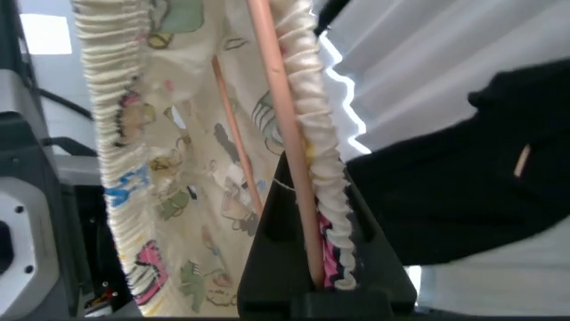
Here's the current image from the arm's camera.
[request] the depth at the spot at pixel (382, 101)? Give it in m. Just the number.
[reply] 1.33
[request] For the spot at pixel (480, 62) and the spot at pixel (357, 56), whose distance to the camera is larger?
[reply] spot at pixel (357, 56)
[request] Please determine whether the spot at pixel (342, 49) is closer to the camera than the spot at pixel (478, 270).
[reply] no
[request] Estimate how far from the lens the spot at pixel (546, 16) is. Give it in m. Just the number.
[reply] 0.78
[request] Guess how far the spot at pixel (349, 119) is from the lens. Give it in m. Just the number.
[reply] 1.46
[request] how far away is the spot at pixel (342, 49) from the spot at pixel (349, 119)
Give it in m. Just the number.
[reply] 0.37
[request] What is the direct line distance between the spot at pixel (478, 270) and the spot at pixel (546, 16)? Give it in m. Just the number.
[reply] 0.88
